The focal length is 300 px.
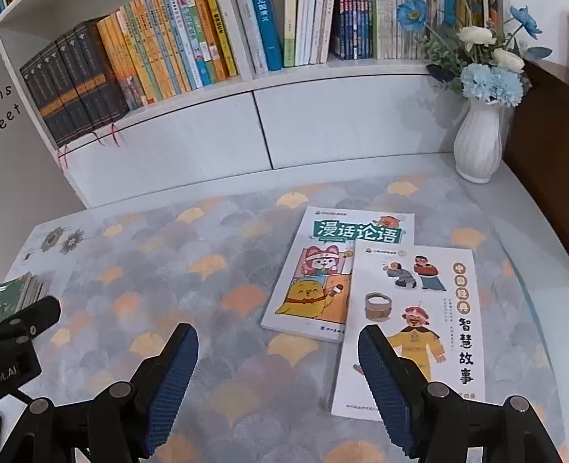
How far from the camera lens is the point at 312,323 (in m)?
0.323

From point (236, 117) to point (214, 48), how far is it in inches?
5.64

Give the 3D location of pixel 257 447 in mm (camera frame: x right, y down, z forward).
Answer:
(-26, 213, 240)

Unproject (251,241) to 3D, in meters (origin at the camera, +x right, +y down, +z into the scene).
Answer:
(-0.049, 0.016, 0.447)

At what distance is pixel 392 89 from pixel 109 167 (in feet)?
1.974

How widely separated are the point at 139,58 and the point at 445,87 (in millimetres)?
567

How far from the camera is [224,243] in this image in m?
0.456

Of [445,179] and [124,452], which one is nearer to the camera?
[124,452]

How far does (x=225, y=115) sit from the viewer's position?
1.685 feet

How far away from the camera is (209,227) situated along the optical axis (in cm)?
49.3

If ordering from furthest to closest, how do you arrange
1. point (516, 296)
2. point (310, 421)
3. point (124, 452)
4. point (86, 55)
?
point (86, 55)
point (516, 296)
point (310, 421)
point (124, 452)

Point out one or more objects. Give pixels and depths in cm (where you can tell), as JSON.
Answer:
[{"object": "green title", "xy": [336, 268], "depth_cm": 37.2}, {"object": "dark wooden cabinet", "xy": [563, 161]}]

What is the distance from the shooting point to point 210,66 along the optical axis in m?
0.487

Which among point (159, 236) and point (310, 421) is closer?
point (310, 421)

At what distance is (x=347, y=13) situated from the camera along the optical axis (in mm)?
414

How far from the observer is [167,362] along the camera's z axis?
7.4 cm

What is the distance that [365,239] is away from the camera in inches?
15.62

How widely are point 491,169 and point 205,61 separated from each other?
54.4 cm
